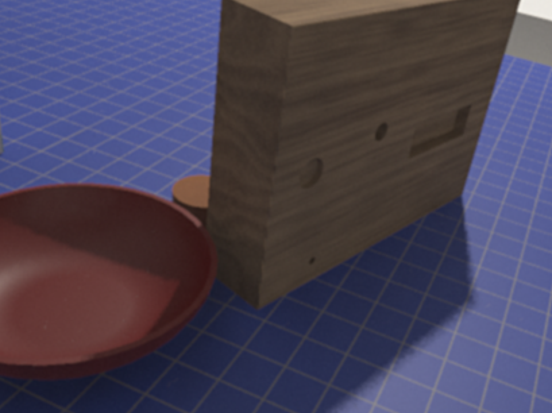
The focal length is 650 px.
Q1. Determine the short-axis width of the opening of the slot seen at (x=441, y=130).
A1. 0.022 metres

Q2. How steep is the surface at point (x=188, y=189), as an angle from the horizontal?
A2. 0 deg

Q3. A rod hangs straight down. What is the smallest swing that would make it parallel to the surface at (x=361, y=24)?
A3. 0 deg

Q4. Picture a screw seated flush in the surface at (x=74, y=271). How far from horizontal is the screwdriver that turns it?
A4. 90 deg

